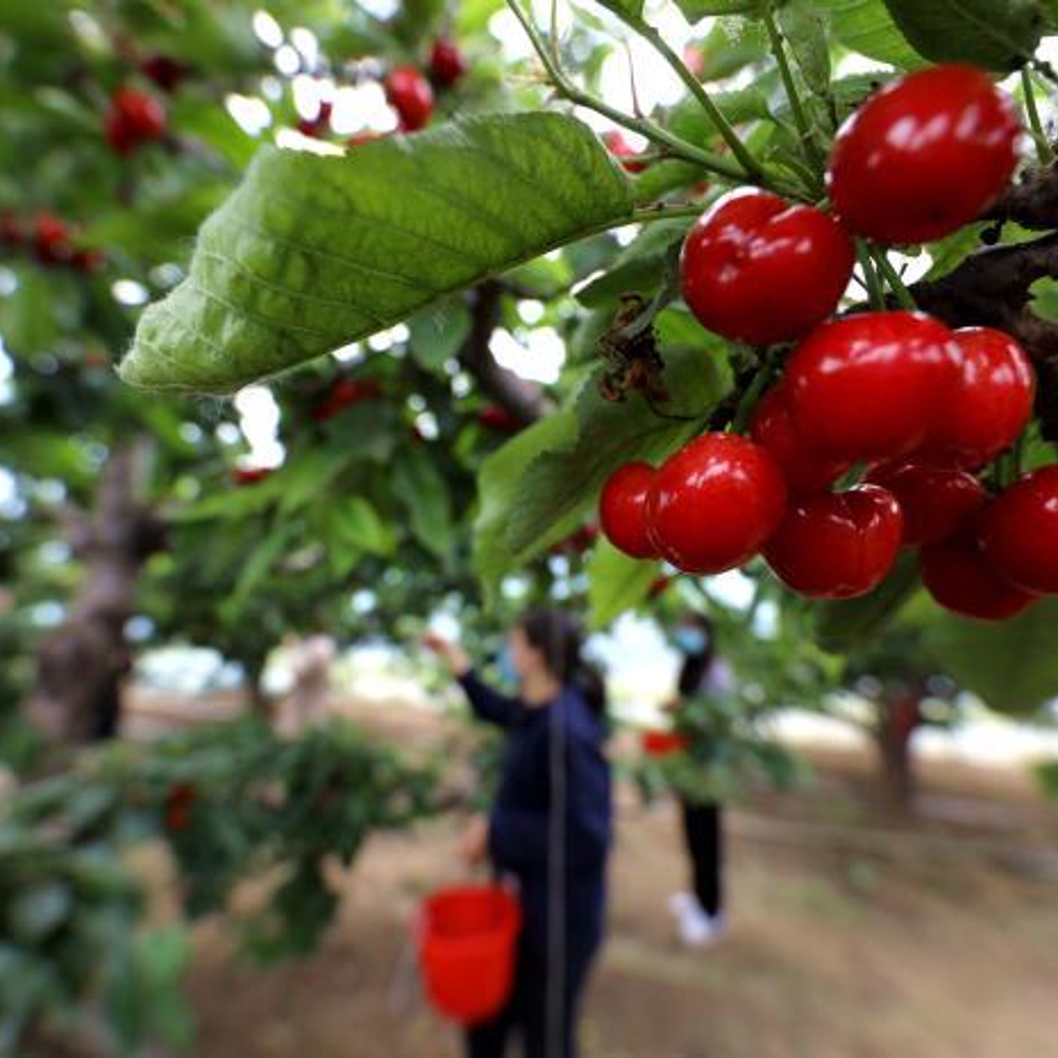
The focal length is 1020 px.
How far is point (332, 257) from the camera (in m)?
0.136
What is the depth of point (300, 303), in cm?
13.8
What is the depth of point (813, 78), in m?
0.144
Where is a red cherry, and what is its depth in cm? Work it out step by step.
Location: (925, 155)
Endpoints: (838, 214), (1006, 96)
Size in the image = sqrt((1006 - 838)^2 + (214 - 96)^2) = 205 px
True size ≈ 2.4 cm
Distance = focal length * true size / size in the image = 1020 * 2.4 / 205 = 11.9 cm
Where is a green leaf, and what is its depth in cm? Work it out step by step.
Location: (371, 244)
Endpoints: (121, 366), (602, 148)
Size in the image = sqrt((602 - 121)^2 + (366 - 148)^2) = 528 px
True size ≈ 7.1 cm
Distance = focal length * true size / size in the image = 1020 * 7.1 / 528 = 13.7 cm
